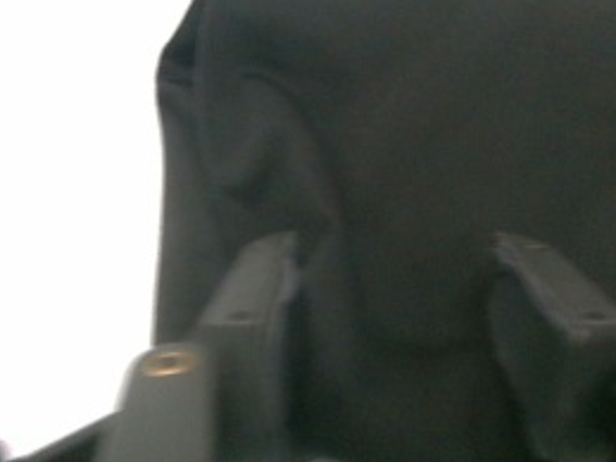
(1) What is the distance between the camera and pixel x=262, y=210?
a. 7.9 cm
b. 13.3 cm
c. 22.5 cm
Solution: b.
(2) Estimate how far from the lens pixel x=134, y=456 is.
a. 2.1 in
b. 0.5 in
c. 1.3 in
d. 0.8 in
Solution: a.
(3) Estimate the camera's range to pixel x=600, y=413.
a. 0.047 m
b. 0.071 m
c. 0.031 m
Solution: b.
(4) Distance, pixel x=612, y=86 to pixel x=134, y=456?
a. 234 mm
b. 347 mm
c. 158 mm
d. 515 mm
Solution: c.
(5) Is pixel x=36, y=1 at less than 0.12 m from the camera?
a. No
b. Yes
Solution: a.
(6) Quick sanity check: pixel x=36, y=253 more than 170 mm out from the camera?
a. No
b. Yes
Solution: a.
